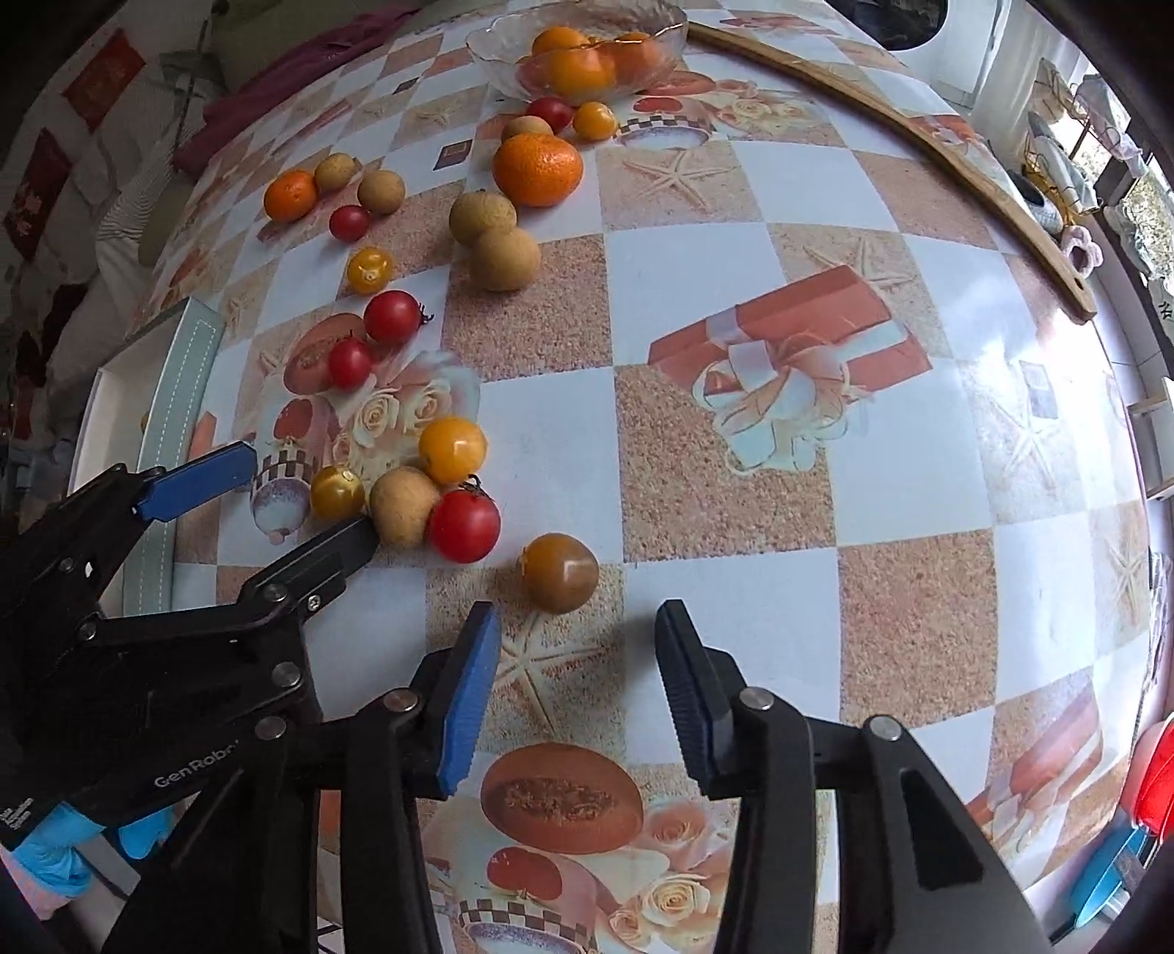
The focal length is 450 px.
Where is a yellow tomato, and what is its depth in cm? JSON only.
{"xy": [454, 445], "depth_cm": 13.3}
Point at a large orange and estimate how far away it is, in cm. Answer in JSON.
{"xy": [536, 166], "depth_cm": 14.0}
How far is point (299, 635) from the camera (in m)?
0.092
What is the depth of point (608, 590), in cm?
13.2
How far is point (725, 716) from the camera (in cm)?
7.0
